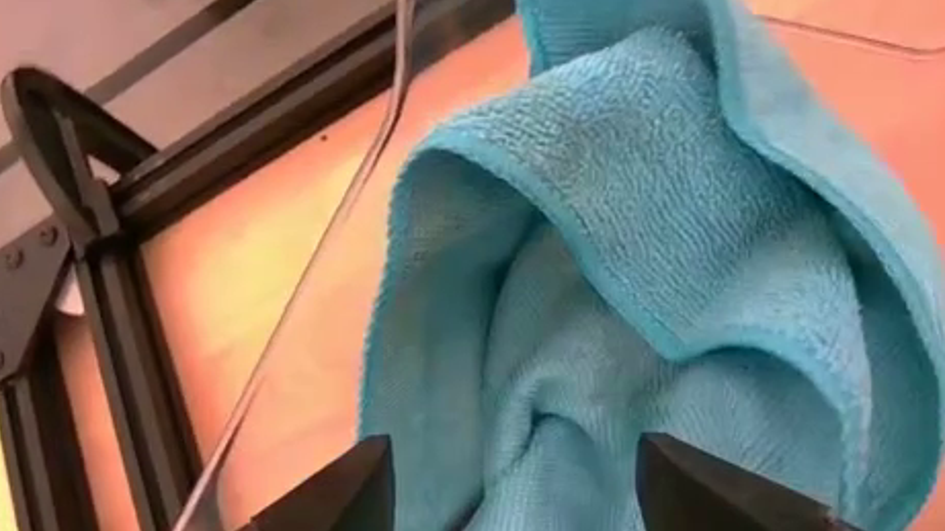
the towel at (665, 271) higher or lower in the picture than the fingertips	Higher.
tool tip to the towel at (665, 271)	7 centimeters.
